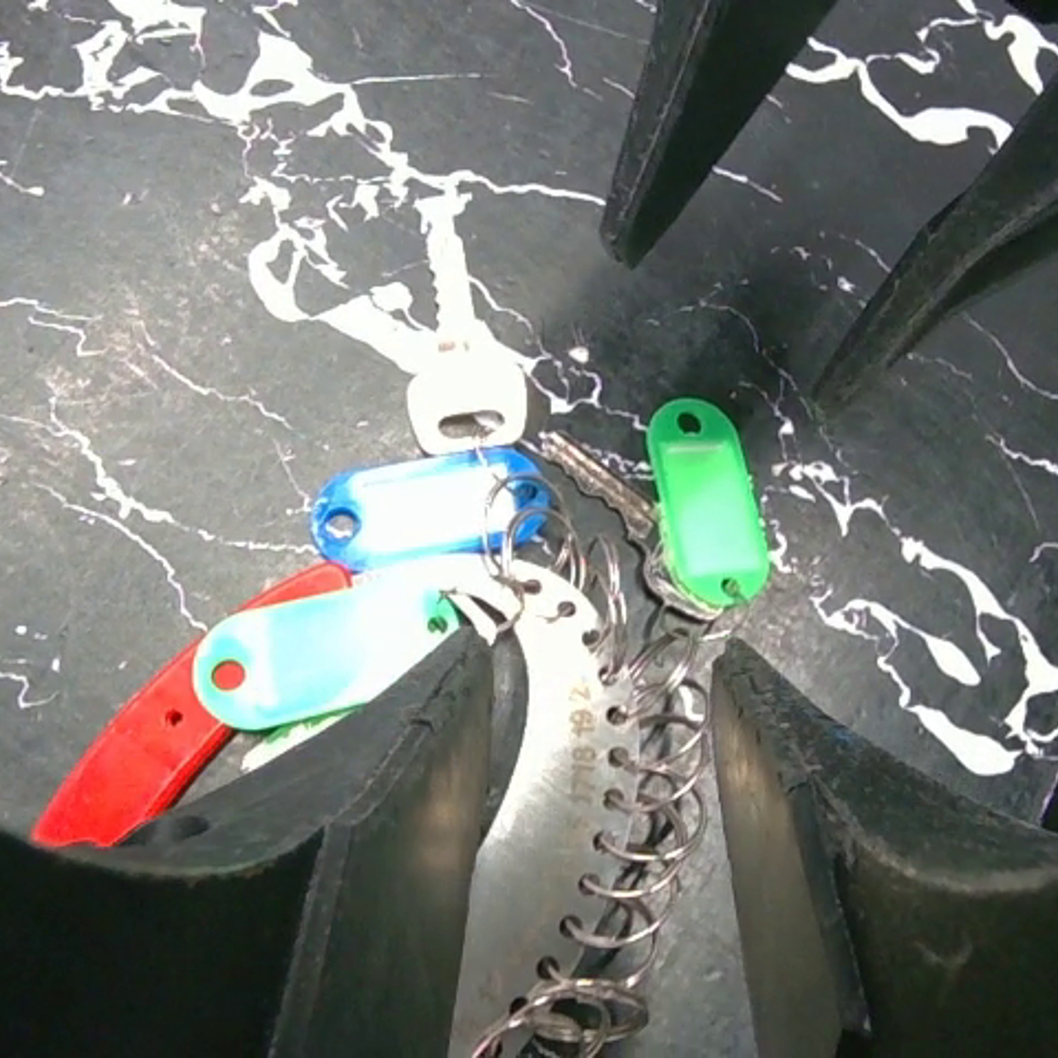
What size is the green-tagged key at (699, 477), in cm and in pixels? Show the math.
Physical size ~ 4.9 cm
Edge pixels: (683, 400), (728, 605)
Size in pixels = sqrt((728 - 683)**2 + (605 - 400)**2) = 210 px
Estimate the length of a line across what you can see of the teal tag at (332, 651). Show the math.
Physical size ~ 4.9 cm
Edge pixels: (194, 686), (457, 620)
Size in pixels = sqrt((457 - 194)**2 + (686 - 620)**2) = 271 px
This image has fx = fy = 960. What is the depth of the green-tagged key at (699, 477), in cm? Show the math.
Depth = focal length * physical size / size in pixels = 960 * 4.9 / 210 = 22.4 cm
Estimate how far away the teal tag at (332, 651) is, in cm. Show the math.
Depth = focal length * physical size / size in pixels = 960 * 4.9 / 271 = 17.4 cm
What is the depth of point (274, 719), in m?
0.174
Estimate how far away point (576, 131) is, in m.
0.235
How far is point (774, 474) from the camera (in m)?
0.221
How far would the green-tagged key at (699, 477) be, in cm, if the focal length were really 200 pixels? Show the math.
Depth = focal length * physical size / size in pixels = 200 * 4.9 / 210 = 4.7 cm
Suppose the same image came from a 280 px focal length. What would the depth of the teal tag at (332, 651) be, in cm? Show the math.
Depth = focal length * physical size / size in pixels = 280 * 4.9 / 271 = 5.1 cm
